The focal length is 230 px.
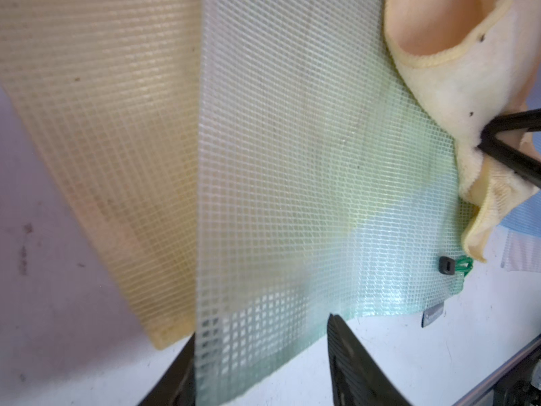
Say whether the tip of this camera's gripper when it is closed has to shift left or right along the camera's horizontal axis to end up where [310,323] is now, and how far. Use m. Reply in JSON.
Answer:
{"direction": "right", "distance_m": 0.021}

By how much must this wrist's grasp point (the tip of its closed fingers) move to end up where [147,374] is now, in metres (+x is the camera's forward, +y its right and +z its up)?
(0.009, -0.056, -0.024)

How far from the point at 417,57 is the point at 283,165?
0.290 feet

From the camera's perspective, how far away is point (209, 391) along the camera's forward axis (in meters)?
0.08

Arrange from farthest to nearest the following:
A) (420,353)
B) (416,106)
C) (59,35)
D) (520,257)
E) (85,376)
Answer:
(520,257) → (420,353) → (416,106) → (85,376) → (59,35)

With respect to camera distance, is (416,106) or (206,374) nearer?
(206,374)

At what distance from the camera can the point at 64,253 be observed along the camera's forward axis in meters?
0.09

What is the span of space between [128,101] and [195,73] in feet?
0.09

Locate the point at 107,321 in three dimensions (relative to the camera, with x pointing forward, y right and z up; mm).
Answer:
(95, -68, -46)

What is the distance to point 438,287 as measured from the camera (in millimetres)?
186

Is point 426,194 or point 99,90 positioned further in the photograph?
point 426,194

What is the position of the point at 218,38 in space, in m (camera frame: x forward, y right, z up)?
(0.085, -0.020, 0.058)

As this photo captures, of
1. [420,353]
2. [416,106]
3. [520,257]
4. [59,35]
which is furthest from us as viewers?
[520,257]

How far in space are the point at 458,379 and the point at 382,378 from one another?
0.27 metres

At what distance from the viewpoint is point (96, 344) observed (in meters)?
0.09

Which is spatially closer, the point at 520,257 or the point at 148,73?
the point at 148,73

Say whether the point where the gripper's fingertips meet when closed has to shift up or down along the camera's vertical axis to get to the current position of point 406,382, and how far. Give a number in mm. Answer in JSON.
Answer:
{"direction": "down", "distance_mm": 94}

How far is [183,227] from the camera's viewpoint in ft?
0.32

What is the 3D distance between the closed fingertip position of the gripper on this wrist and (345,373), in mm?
32

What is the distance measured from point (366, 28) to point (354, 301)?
14.3 centimetres

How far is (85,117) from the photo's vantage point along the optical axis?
0.08m

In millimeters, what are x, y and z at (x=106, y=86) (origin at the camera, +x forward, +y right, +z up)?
(79, -58, 39)

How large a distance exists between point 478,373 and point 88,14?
0.41 meters

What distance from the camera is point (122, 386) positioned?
101 mm

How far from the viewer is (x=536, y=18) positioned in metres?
0.12

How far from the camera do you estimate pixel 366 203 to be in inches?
5.15
